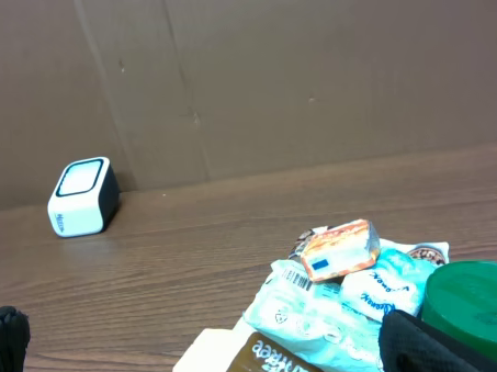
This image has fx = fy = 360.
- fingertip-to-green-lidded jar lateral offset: Right by 15.4 centimeters
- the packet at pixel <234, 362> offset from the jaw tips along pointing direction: 11.6 centimeters
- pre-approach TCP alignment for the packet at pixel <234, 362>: Right by 1.7 centimeters, down by 15.0 centimeters
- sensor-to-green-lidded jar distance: 19.3 centimeters
